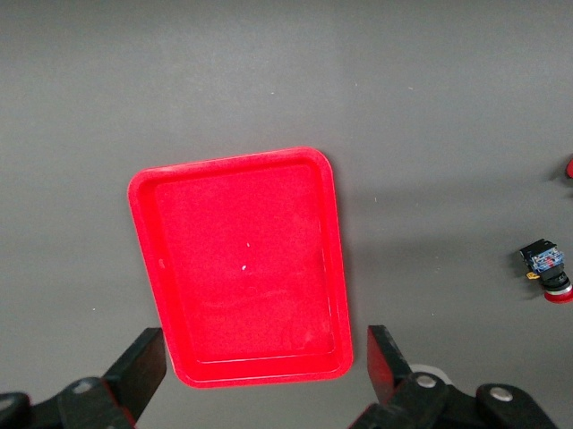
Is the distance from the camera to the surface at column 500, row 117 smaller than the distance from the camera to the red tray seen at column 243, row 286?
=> Yes.
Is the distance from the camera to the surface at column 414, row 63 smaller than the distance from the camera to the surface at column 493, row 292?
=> Yes.
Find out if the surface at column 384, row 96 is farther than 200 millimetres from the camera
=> Yes.
